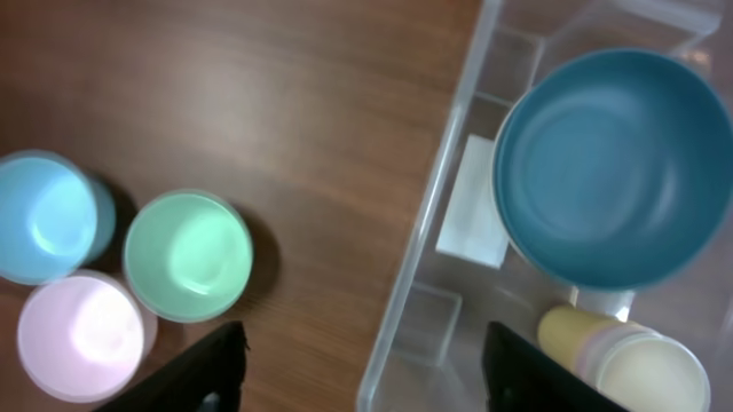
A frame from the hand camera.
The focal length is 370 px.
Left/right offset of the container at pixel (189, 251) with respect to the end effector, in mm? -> Lining my fingers up with the container at pixel (189, 251) takes a sideways move of 185 millimeters left.
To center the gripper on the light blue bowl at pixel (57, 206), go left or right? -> In this image, the light blue bowl at pixel (57, 206) sits on the gripper's left.
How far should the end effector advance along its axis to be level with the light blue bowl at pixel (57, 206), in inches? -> The gripper's remaining advance to be level with the light blue bowl at pixel (57, 206) is 10.8 inches.
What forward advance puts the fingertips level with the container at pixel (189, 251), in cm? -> Projected onto the approach axis, the distance from the fingertips to the container at pixel (189, 251) comes to 25.6 centimeters.
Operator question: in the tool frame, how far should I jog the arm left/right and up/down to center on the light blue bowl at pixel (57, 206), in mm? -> In the gripper's frame, pointing the fingers straight at the light blue bowl at pixel (57, 206) calls for a shift of 324 millimeters left and 97 millimeters down.
